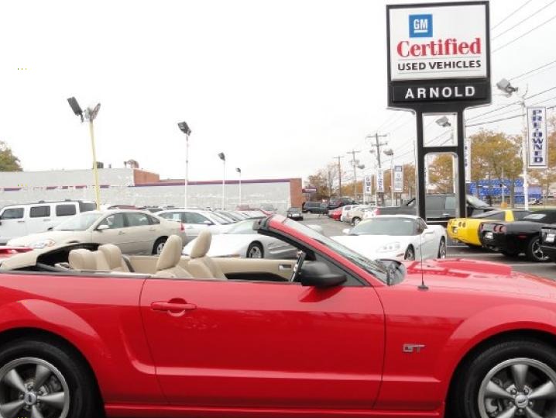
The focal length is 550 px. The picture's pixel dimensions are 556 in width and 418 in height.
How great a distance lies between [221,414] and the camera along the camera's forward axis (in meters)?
3.21

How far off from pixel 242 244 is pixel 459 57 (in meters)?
13.3

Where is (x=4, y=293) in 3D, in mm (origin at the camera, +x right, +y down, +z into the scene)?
(-1667, 515, 3289)

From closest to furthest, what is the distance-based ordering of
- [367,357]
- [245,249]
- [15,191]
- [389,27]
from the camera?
[367,357]
[245,249]
[389,27]
[15,191]

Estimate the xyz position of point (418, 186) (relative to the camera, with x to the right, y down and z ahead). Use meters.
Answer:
(5.32, -0.85, 21.04)

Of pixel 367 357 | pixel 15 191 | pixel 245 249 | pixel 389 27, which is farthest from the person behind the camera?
pixel 15 191

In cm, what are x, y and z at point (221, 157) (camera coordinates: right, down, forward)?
(-479, -441, 4666)

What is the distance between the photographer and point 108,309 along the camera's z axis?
3.21 metres

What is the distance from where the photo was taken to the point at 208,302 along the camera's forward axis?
125 inches

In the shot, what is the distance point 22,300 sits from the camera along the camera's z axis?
3254 mm

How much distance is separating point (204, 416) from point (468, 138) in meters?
55.0

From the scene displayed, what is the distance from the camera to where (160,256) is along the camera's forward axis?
3.87 metres

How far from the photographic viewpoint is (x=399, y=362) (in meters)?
3.11

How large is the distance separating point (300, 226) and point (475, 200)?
27.6m

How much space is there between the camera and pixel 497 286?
3.39 meters

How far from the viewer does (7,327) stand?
3.21 m

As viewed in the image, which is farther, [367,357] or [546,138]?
[546,138]

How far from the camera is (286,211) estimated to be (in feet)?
188

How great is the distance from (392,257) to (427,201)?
1443 centimetres

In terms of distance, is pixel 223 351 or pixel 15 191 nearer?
pixel 223 351

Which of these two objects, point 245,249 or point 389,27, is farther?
point 389,27

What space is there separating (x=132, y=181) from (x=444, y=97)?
5370cm

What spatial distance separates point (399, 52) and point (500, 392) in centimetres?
1945
